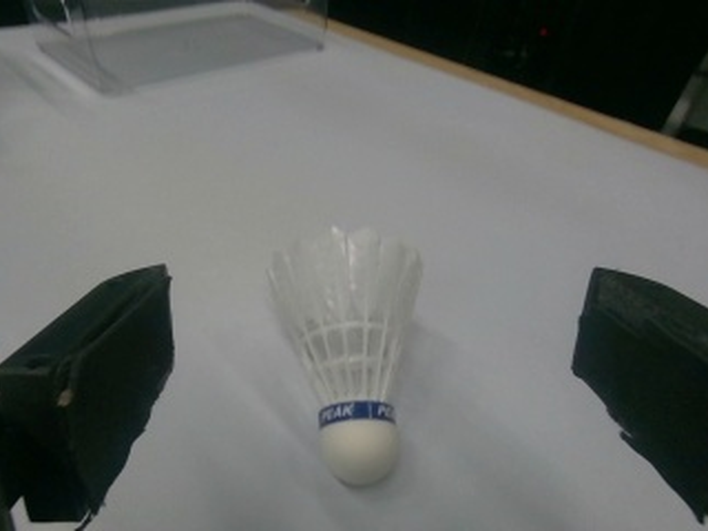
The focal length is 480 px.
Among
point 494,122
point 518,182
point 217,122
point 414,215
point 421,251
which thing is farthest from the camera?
point 494,122

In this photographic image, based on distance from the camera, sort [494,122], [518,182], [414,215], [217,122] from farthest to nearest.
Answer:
[494,122]
[217,122]
[518,182]
[414,215]

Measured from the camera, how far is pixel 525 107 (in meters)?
0.441

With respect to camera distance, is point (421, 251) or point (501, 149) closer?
point (421, 251)

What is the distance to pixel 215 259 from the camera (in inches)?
9.48

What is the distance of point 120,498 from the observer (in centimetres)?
14.9

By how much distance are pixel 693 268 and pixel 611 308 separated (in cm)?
24.7

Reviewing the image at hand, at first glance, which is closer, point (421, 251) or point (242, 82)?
point (421, 251)

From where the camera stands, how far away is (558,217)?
0.306 meters

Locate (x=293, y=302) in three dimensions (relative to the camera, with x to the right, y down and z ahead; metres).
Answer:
(-0.022, 0.013, 0.174)

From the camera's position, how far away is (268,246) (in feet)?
0.833

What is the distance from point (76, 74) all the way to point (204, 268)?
0.290m

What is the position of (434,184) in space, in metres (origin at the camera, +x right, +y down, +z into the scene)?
(0.053, -0.053, 0.322)

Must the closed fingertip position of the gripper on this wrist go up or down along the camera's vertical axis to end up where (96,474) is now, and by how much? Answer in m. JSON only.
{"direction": "down", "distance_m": 0.022}

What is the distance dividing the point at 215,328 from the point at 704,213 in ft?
1.047

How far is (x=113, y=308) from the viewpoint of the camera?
0.235 feet

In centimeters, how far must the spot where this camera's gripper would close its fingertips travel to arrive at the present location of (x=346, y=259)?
5.5

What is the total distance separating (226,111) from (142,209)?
14.5cm

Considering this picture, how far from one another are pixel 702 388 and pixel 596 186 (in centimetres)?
30.9

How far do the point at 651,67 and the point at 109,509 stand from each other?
1.720 m

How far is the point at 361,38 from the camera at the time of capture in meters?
0.552

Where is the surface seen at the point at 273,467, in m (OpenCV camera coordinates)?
(-0.028, 0.069, 0.163)

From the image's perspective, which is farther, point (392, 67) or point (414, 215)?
point (392, 67)

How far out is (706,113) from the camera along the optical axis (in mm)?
1412

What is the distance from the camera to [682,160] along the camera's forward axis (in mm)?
388

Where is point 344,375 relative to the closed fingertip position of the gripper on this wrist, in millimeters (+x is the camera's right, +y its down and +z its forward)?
(-5, 30, 48)

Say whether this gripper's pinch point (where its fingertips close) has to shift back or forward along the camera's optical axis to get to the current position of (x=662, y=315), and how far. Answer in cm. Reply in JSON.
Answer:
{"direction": "back", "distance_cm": 4.1}
